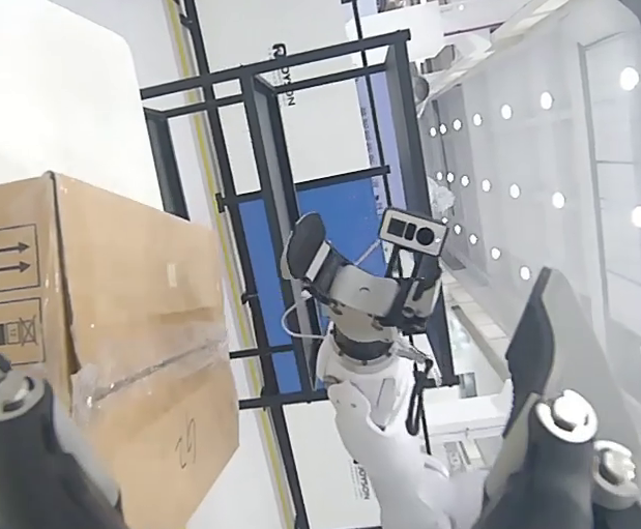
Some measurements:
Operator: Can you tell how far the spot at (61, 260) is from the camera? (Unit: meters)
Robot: About 0.25 m.
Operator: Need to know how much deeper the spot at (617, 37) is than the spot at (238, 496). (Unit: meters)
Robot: It's 2.04 m farther away.
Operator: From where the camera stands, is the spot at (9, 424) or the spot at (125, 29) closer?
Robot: The spot at (9, 424) is nearer the lens.
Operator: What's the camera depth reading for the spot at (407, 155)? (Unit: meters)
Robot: Roughly 1.11 m from the viewpoint.
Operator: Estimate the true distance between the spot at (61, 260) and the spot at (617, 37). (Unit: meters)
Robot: Close to 5.88 m.
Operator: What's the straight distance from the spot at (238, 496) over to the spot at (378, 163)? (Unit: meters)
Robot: Looks like 2.12 m.
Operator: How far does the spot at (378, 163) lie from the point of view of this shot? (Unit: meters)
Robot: Roughly 3.12 m.
